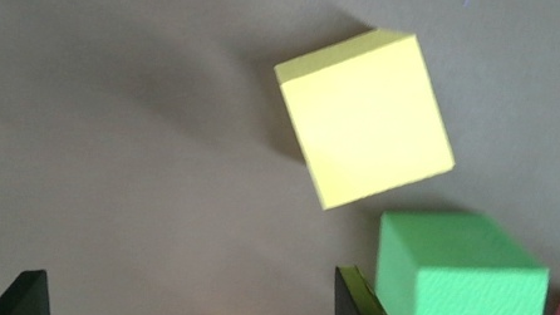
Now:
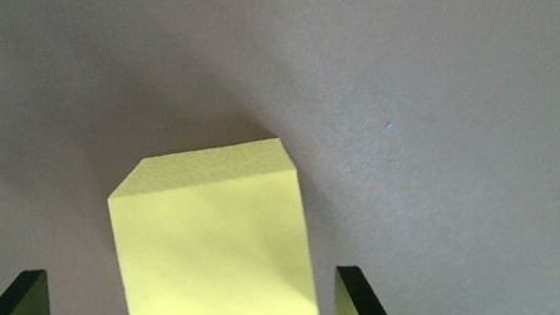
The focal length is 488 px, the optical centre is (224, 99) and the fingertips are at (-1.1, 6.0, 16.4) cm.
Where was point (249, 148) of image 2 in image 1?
[364, 36]
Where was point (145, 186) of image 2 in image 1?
[298, 73]
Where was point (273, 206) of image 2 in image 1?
[399, 66]
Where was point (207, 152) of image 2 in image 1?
[332, 46]
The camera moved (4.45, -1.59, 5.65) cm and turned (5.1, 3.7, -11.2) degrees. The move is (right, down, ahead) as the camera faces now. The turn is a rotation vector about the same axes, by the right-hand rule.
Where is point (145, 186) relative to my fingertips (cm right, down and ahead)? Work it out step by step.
In image 1: (298, 73)
Lens distortion: small
Without the rotation = (298, 73) rotated by (-5.1, -3.7, 11.2) degrees = (266, 128)
Disparity in x = 266 − 145 = 121 px
Pixels from centre = 266 − 224 = 42 px
Depth = (focal length × move right − pixels from centre × move ahead) / disparity = (488 × 4.45 − 42 × 5.65) / 121 = (2171.6 − 237.3) / 121 = 1934.3 / 121 = 16.0 cm
Right of the camera = (x − centre x) × depth / focal length = (145 − 224) × 16.0 / 488 = -2.6 cm
Down from the camera = (y − centre y) × depth / focal length = (186 − 99) × 16.0 / 488 = 2.9 cm
From the fingertips = (right, down, depth) − fingertips = (-2.6, 2.9, 16.0) − (-1.1, 6.0, 16.4) = (-1.5, -3.1, -0.4) cm
Between the fingers? no
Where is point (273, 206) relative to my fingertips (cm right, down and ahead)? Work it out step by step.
In image 1: (399, 66)
Lens distortion: small
Without the rotation = (399, 66) rotated by (-5.1, -3.7, 11.2) degrees = (363, 140)
Disparity in x = 363 − 273 = 90 px
Pixels from centre = 363 − 224 = 139 px
Depth = (focal length × move right − pixels from centre × move ahead) / disparity = (488 × 4.45 − 139 × 5.65) / 90 = (2171.6 − 785.35) / 90 = 1386.25 / 90 = 15.4 cm
Right of the camera = (x − centre x) × depth / focal length = (273 − 224) × 15.4 / 488 = 1.5 cm
Down from the camera = (y − centre y) × depth / focal length = (206 − 99) × 15.4 / 488 = 3.4 cm
From the fingertips = (right, down, depth) − fingertips = (1.5, 3.4, 15.4) − (-1.1, 6.0, 16.4) = (2.6, -2.6, -1.0) cm
Between the fingers? no
